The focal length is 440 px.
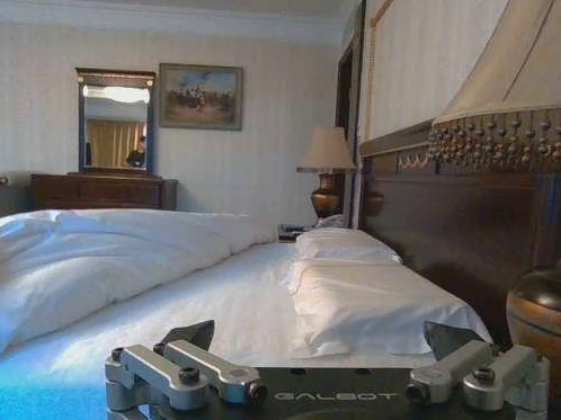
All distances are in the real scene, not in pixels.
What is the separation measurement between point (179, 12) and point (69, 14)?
1013mm

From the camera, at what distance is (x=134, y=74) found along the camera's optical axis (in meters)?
4.232

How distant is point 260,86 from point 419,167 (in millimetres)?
2932

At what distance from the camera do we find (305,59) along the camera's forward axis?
14.071 feet

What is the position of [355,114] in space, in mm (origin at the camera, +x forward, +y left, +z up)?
(3222, -545, 693)

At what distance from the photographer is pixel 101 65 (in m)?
4.267

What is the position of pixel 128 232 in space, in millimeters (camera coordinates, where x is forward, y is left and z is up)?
(1454, 492, -75)

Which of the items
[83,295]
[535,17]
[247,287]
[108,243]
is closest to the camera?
[535,17]

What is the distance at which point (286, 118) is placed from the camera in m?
4.329

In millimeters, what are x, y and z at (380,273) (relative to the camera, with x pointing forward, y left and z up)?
(1322, -302, -192)

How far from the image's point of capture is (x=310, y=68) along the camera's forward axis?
4296 millimetres

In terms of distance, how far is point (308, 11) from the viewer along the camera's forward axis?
409.7 cm

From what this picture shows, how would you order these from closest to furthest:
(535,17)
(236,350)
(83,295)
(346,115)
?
1. (535,17)
2. (236,350)
3. (83,295)
4. (346,115)

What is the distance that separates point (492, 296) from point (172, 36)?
3.999 metres

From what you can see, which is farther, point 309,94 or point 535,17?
point 309,94

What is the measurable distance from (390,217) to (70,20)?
3.752 meters

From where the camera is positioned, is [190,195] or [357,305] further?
[190,195]

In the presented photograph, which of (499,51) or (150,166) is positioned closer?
(499,51)

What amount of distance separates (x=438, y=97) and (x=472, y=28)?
0.955 feet

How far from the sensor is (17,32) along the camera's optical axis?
13.887 feet

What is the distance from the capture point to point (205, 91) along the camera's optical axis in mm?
4294

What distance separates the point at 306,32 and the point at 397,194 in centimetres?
285.4

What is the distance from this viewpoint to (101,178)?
12.733ft
